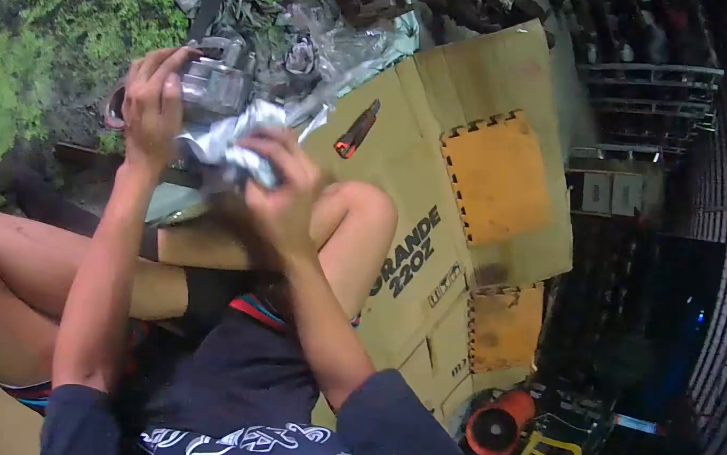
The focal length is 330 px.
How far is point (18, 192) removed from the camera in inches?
10.33

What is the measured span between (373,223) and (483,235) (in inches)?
24.07

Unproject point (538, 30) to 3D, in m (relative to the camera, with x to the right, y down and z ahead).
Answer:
(0.489, -0.488, 0.655)

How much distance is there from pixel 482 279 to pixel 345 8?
37.07 inches

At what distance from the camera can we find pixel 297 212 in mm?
331

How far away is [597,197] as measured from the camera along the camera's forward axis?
1.93 metres

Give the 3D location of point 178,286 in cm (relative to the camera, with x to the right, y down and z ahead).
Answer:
(-24.2, 8.3, 38.4)

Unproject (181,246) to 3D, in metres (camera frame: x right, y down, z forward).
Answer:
(-0.252, 0.030, 0.410)

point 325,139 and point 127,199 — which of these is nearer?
point 127,199

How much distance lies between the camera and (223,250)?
444 mm

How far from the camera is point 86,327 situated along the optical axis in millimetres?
223

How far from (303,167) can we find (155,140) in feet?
0.54

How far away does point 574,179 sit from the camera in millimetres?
1997

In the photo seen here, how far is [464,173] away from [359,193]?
49.9 cm

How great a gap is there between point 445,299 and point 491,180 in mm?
386

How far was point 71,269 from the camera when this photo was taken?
238mm

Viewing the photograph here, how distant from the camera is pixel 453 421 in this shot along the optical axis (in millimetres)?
1329

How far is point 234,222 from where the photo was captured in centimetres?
48.3

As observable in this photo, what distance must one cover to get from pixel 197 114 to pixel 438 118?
67.8 cm
